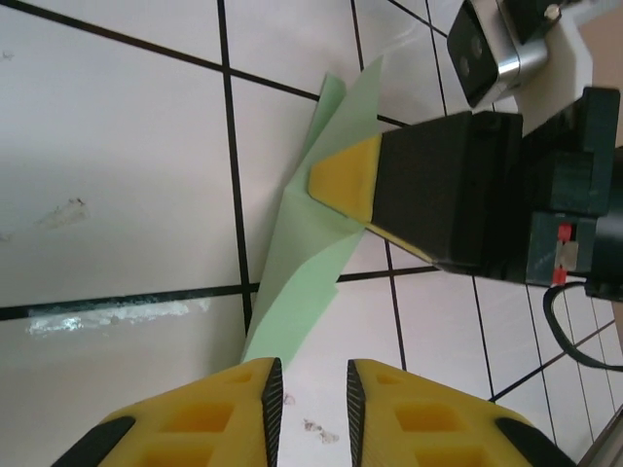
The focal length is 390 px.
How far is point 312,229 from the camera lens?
0.610ft

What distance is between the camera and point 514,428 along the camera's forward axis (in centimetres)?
6.1

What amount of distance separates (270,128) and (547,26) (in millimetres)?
124

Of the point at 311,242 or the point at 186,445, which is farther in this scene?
the point at 311,242

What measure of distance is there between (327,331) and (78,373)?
10.7 cm

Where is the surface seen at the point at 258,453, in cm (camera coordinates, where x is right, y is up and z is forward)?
(-1.0, -4.1, 7.2)

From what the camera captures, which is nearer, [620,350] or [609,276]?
[609,276]

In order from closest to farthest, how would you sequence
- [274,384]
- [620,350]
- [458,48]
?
[274,384], [458,48], [620,350]

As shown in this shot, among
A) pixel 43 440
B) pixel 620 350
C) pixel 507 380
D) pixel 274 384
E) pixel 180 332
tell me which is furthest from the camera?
pixel 620 350

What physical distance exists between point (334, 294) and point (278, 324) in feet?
0.12

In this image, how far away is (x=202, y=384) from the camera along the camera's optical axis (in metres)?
0.08

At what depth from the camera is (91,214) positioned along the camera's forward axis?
130 millimetres

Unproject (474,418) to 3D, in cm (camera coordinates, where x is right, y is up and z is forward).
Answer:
(2.7, -3.0, 6.4)

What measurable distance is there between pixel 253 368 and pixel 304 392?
0.328ft

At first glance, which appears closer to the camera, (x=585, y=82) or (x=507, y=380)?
(x=585, y=82)

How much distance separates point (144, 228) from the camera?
0.14m

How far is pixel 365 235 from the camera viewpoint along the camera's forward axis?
0.721 ft

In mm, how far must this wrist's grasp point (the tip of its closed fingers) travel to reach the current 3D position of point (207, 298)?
72

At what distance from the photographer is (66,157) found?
0.13m

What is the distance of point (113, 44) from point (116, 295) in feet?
0.31

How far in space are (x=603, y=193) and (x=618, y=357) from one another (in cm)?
55.0

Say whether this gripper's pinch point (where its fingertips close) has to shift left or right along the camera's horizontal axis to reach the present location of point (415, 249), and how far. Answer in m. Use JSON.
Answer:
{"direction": "right", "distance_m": 0.040}

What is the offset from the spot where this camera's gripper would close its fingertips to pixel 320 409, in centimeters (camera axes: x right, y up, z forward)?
(0.4, -4.6, 8.4)

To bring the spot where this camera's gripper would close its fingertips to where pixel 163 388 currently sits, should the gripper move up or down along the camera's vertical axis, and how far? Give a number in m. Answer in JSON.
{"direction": "down", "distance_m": 0.020}

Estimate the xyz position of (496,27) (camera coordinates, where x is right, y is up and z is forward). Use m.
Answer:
(0.079, 0.088, 0.161)

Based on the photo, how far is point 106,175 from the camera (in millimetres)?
135

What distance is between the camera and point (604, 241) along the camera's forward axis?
5.36 inches
